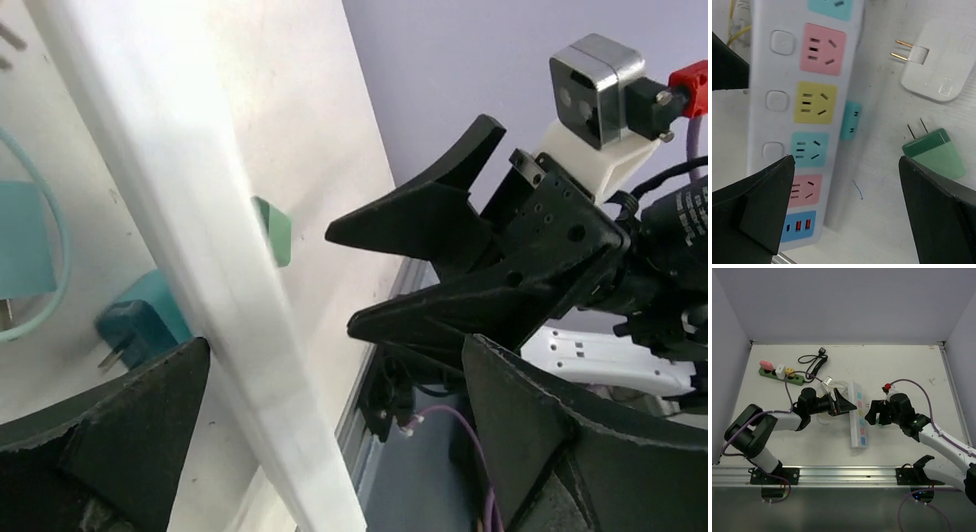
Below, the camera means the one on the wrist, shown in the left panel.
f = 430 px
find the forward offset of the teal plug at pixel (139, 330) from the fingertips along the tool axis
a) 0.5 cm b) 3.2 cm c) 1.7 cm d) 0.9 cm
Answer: b
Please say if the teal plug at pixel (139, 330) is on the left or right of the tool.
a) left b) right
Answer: a
